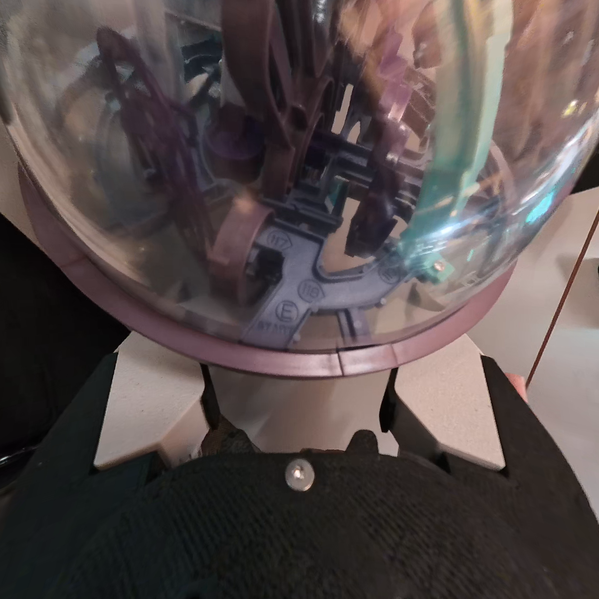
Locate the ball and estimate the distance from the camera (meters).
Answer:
(291,162), 0.051 meters

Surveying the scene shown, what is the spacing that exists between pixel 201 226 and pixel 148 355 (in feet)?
0.163

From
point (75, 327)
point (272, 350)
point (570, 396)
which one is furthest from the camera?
point (570, 396)

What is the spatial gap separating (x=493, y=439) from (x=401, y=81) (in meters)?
0.079

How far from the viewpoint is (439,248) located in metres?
0.060

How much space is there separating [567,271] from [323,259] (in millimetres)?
524

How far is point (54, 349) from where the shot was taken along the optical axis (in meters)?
0.184

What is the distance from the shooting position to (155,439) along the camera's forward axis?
0.192ft

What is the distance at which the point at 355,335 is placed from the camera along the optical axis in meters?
0.068

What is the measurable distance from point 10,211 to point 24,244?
2.53 inches

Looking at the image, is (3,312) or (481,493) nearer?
(481,493)

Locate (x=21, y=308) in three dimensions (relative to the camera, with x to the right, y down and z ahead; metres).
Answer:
(-0.185, 0.006, 0.168)

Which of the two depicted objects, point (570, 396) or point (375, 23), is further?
point (570, 396)

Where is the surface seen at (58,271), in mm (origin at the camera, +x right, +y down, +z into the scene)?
(-167, -19, 174)

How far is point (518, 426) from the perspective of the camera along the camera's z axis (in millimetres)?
62

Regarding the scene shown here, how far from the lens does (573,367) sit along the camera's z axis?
385 mm

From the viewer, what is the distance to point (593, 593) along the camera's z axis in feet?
0.131

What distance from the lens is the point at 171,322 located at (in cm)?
6.3
